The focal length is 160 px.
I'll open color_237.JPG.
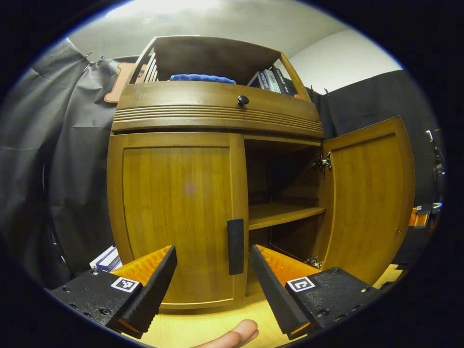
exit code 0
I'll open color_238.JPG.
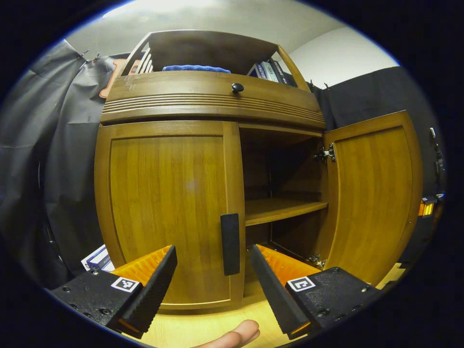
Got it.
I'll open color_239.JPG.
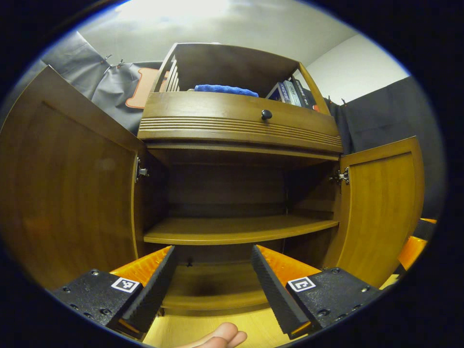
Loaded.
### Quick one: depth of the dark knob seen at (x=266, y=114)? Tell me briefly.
31.6 centimeters, roughly.

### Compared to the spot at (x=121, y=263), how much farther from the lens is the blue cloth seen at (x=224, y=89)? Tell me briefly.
The blue cloth seen at (x=224, y=89) sits 19.8 centimeters further back.

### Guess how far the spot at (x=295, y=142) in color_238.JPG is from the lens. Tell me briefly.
Roughly 45.3 centimeters from the viewpoint.

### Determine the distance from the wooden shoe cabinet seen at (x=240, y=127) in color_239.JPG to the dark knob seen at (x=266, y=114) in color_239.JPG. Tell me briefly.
My estimate is 7.3 centimeters.

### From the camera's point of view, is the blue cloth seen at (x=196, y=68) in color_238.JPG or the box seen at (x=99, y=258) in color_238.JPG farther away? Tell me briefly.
The blue cloth sits farther back.

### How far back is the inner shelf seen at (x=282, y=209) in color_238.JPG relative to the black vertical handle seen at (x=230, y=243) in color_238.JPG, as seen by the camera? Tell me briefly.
Just about 14.0 centimeters.

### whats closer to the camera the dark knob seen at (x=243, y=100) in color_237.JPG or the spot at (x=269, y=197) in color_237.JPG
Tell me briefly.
The dark knob seen at (x=243, y=100) in color_237.JPG is nearer.

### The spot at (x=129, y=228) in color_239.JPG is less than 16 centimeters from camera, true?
nope

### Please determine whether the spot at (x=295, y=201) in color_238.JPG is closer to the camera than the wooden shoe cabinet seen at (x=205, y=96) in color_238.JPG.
nope

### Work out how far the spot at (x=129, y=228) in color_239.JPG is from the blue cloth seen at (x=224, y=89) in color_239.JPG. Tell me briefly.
Roughly 42.1 centimeters in a straight line.

